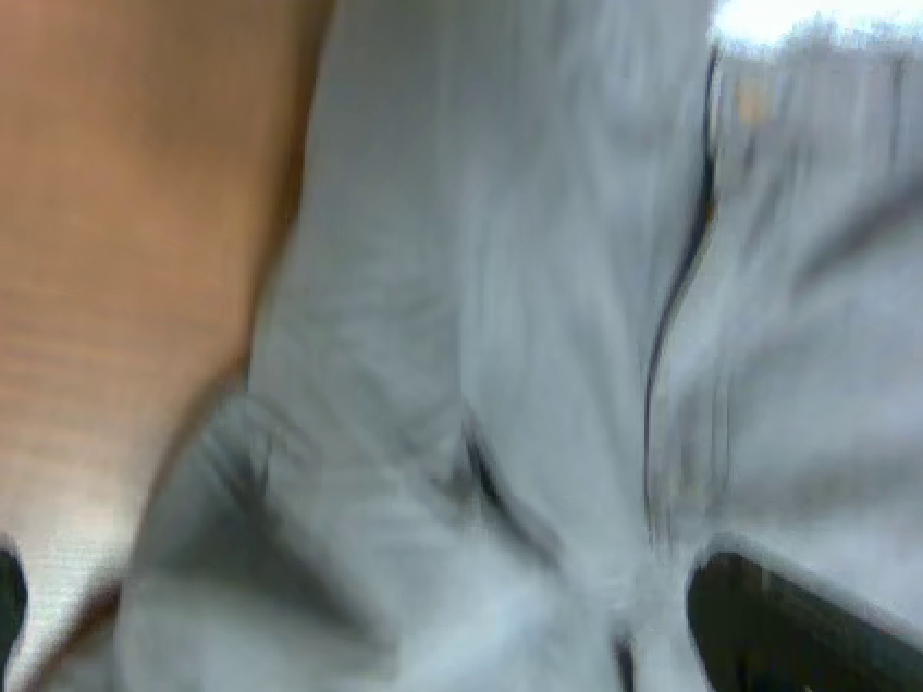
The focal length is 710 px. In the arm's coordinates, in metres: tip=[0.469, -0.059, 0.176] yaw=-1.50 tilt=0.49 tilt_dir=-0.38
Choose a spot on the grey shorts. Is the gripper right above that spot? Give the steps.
Grey shorts: pixel (654, 329)
Going straight down, the gripper lands at: (252, 407)
Gap right in the picture ≈ 0.175 m
Gap up in the picture ≈ 0.033 m
Picture right, in the arm's axes = (cos(yaw), sin(yaw)) = (cos(-1.50), sin(-1.50)) = (0.071, -0.997)
Picture up, in the arm's axes = (-sin(yaw), cos(yaw)) = (0.997, 0.071)
Move = gap right * picture right + gap up * picture up = 0.175 * (0.071, -0.997) + 0.033 * (0.997, 0.071) = (0.045, -0.172) m
Goal = tip + move = (0.469, -0.059) + (0.045, -0.172) = (0.514, -0.231) m
Distance to move = sqrt(0.045^2 + (-0.172)^2) = 0.178 m
Lined up (within 0.02 m)? 0.178 >= 0.02, so no
